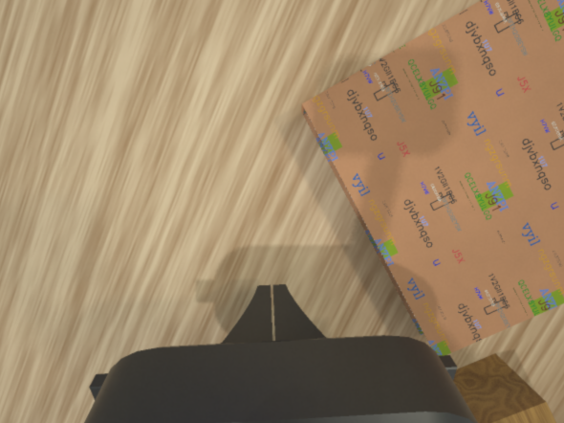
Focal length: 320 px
The surface at x=12, y=325 and the surface at x=402, y=261: which one is nearer to the camera? the surface at x=402, y=261
The book at x=469, y=161 and the surface at x=193, y=76: which one is nearer to the camera? the book at x=469, y=161
The block at x=503, y=399 and the surface at x=33, y=148: which one is nearer to the camera? the block at x=503, y=399
So how far is the block at x=503, y=399 from the book at x=469, y=161? [inches] Spell it out. five inches
Estimate how far from the lens the surface at x=383, y=3 is. [inches] Spell it out. seven inches
How far is the surface at x=231, y=112 from me, looking through this camera? [inches] Spell it out. seven inches
